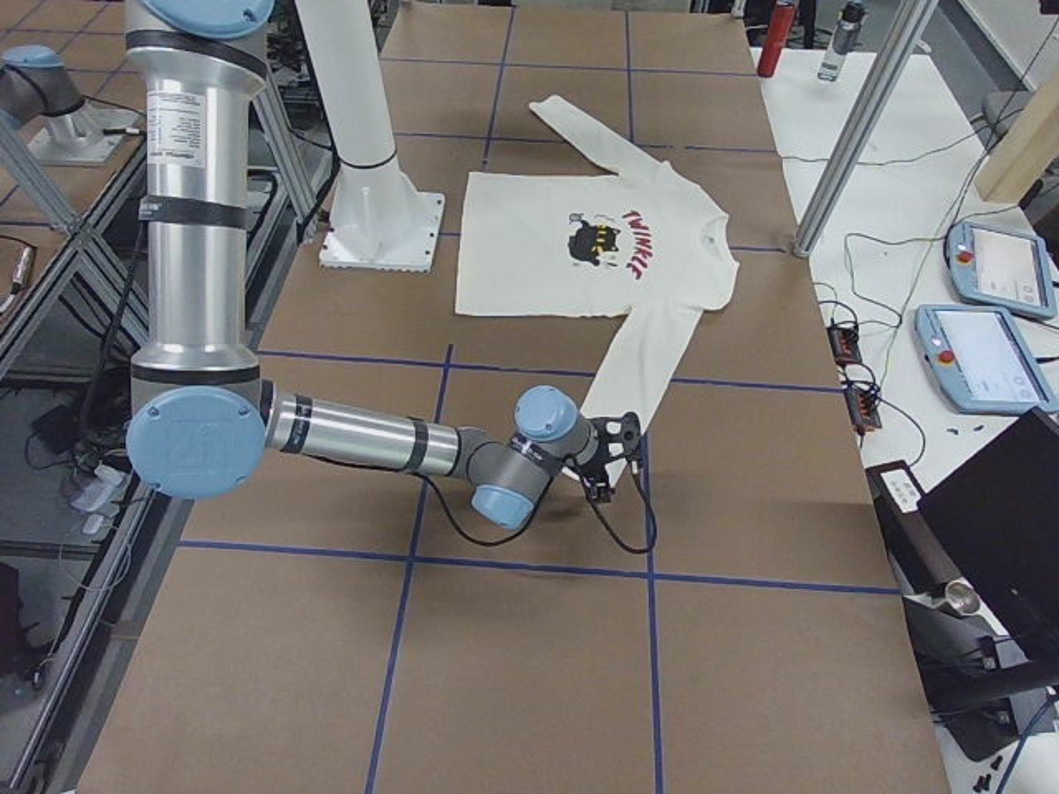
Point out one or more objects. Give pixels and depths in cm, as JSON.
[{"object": "wooden beam", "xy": [1028, 151], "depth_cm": 159.1}, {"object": "clear grey water bottle", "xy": [846, 32], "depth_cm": 195.8}, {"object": "red water bottle", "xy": [780, 27], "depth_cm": 196.9}, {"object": "small orange circuit board", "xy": [843, 338], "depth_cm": 138.7}]
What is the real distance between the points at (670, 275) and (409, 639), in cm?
94.2
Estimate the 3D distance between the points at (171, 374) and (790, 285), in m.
1.263
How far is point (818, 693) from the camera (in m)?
0.908
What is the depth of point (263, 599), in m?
0.983
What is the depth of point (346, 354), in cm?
127.0
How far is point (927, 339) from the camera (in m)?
1.399
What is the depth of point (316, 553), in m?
1.029
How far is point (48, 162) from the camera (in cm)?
167.8
